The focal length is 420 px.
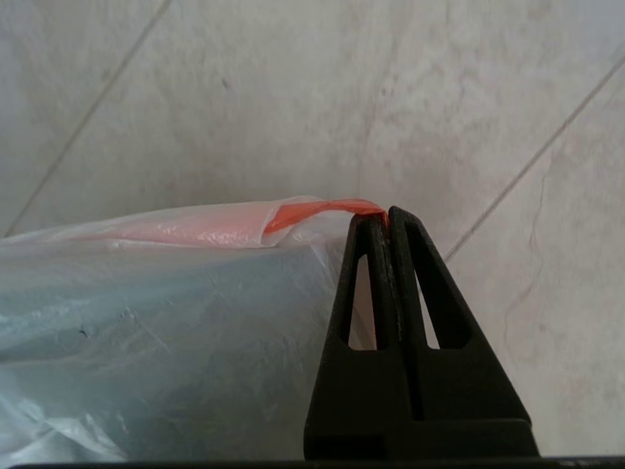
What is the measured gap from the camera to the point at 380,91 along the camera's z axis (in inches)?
12.84

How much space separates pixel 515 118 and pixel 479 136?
31mm

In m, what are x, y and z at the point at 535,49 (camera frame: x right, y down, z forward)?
(0.173, -0.144, 0.307)

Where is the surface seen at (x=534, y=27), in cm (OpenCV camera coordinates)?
(17.2, -16.1, 30.6)

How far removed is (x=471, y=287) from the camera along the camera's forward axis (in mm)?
327

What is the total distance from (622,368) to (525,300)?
0.324 feet

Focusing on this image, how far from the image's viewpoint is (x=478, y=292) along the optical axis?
12.83 inches

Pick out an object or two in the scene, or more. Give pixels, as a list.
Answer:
- orange-red hem (312, 208)

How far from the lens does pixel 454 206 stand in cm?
32.4

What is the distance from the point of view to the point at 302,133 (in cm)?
33.9

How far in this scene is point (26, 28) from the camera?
1.213 feet

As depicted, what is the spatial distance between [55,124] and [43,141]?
1.8cm

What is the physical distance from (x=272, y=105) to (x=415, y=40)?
124 millimetres

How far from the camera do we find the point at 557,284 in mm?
315

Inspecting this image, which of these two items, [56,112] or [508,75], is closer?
[508,75]

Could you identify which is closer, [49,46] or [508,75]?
[508,75]

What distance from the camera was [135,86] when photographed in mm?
360
